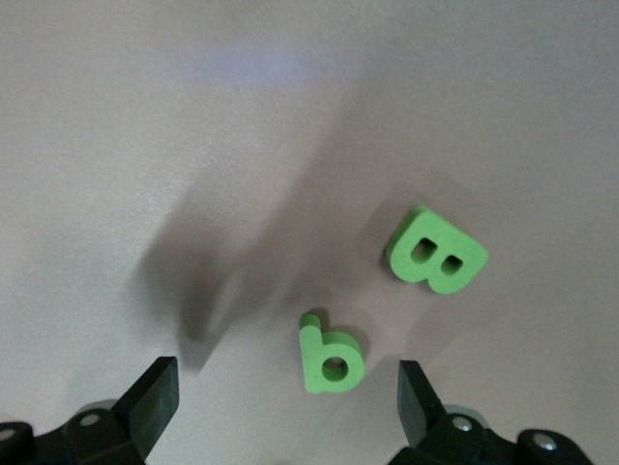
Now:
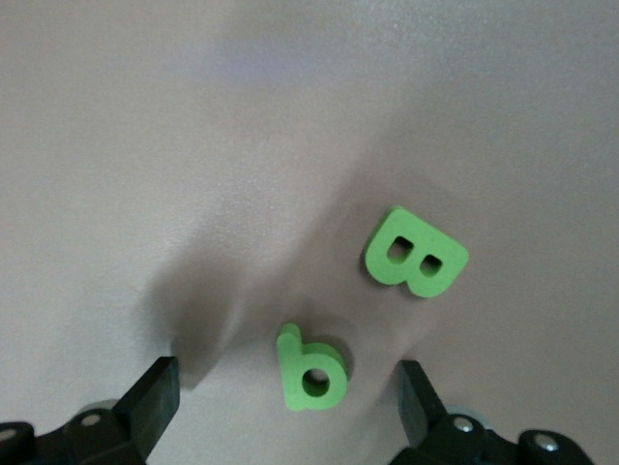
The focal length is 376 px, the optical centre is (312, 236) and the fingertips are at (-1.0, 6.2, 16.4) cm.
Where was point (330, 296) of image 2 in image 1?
[350, 289]
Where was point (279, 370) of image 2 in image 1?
[299, 357]
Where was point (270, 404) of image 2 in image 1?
[286, 383]
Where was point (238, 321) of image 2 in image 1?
[249, 307]
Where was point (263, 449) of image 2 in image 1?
[279, 423]
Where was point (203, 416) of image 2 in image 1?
[207, 392]
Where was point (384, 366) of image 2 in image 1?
[400, 354]
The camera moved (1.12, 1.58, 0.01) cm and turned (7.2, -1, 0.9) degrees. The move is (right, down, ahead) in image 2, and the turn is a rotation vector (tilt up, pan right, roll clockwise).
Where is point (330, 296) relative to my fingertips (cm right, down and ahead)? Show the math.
In image 1: (350, 289)
Lens distortion: small
With the camera's turn undone = (350, 289) rotated by (-7.2, 1, -0.9) degrees = (359, 338)
Parallax in y = 338 - 296 = 42 px
Pixels from centre = 338 - 236 = 102 px
Depth = (focal length * move down - pixels from centre * move ahead) / parallax = (376 * 1.58 - 102 * 0.01) / 42 = (594.08 - 1.02) / 42 = 593.06 / 42 = 14.1 cm
Right of the camera = (x - centre x) * depth / focal length = (330 - 312) * 14.1 / 376 = 0.7 cm
Down from the camera = (y - centre y) * depth / focal length = (296 - 236) * 14.1 / 376 = 2.2 cm
Offset = (right, down, depth) - fingertips = (0.7, 2.2, 14.1) - (-1.0, 6.2, 16.4) = (1.7, -4.0, -2.3) cm
Between the fingers? no
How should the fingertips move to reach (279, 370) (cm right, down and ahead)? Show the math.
In image 1: (299, 357)
Lens distortion: small
With the camera's turn undone = (299, 357) rotated by (-7.2, 1, -0.9) degrees = (307, 412)
Parallax in y = 412 - 370 = 42 px
Pixels from centre = 412 - 236 = 176 px
Depth = (focal length * move down - pixels from centre * move ahead) / parallax = (376 * 1.58 - 176 * 0.01) / 42 = (594.08 - 1.76) / 42 = 592.32 / 42 = 14.1 cm
Right of the camera = (x - centre x) * depth / focal length = (279 - 312) * 14.1 / 376 = -1.2 cm
Down from the camera = (y - centre y) * depth / focal length = (370 - 236) * 14.1 / 376 = 5.0 cm
Offset = (right, down, depth) - fingertips = (-1.2, 5.0, 14.1) - (-1.0, 6.2, 16.4) = (-0.2, -1.2, -2.3) cm
Between the fingers? maybe
